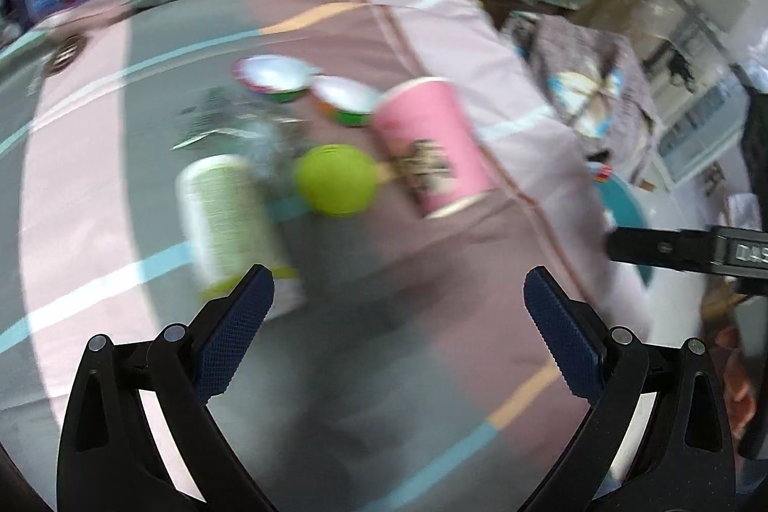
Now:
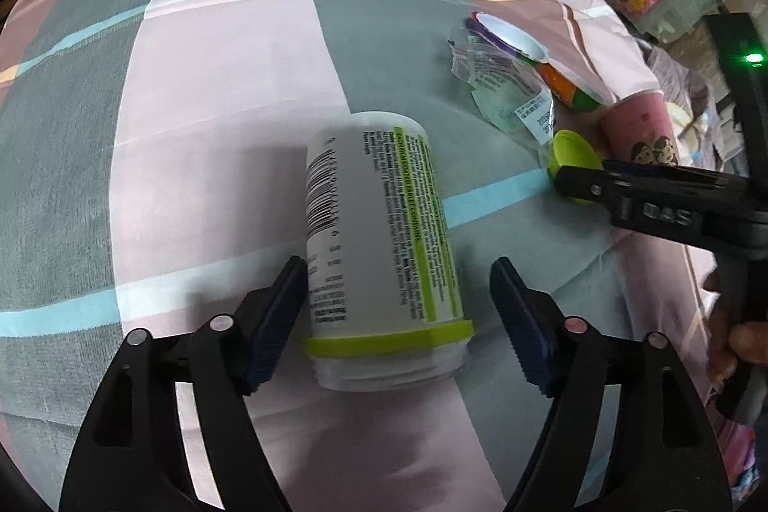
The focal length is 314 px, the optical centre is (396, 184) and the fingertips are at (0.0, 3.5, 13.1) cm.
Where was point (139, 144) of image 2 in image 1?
[27, 232]
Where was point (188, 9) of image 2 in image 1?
[51, 121]
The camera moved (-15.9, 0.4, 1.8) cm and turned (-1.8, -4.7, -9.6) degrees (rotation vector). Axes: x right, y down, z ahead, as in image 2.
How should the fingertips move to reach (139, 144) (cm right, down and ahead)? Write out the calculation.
Match in image 1: (27, 232)
Lens distortion: too large to triangulate
Depth by eye ~ 11.8 cm
Right of the camera ~ -13.0 cm
Down from the camera ~ -2.0 cm
Offset = (right, down, depth) - fingertips = (-13.0, -2.0, 11.8) - (0.0, 3.5, 13.1) = (-13.0, -5.5, -1.3) cm
Between the fingers? no
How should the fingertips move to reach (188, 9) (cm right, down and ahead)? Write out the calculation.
Match in image 1: (51, 121)
Lens distortion: too large to triangulate
Depth by eye ~ 16.4 cm
Right of the camera ~ -15.2 cm
Down from the camera ~ -12.7 cm
Offset = (right, down, depth) - fingertips = (-15.2, -12.7, 16.4) - (0.0, 3.5, 13.1) = (-15.2, -16.2, 3.3) cm
Between the fingers? no
